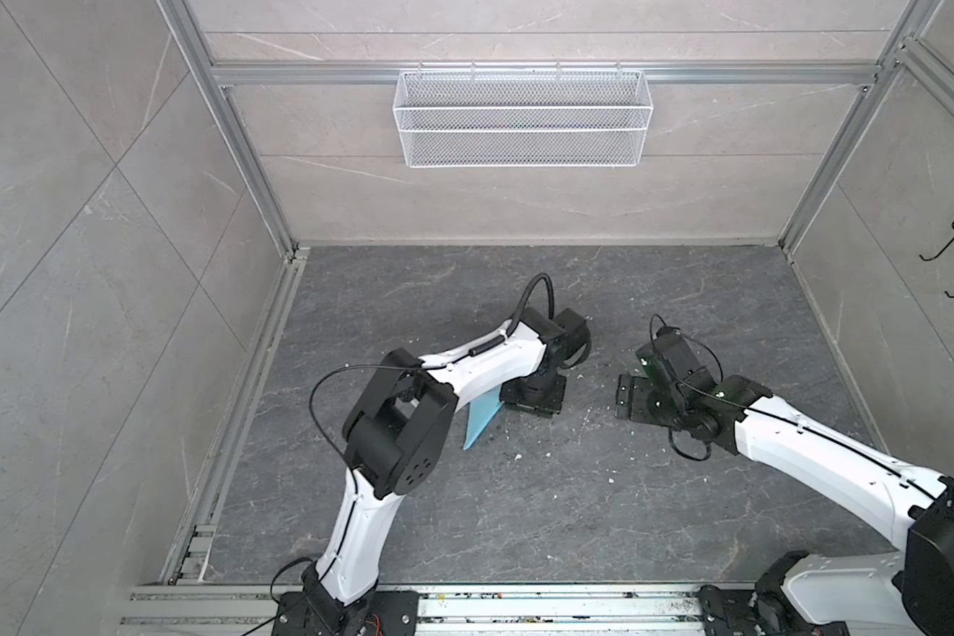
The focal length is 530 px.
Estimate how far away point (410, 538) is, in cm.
82.3
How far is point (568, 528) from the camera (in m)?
0.83
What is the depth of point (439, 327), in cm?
108.6
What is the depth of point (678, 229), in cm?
125.7
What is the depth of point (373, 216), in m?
1.21
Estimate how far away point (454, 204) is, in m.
1.19
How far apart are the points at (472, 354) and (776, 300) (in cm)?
82.6
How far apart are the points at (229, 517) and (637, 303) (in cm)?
84.6
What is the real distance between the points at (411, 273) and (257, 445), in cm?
45.9
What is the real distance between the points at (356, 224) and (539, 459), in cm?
68.7
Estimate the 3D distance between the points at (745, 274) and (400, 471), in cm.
93.9
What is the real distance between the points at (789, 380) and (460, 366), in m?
0.73
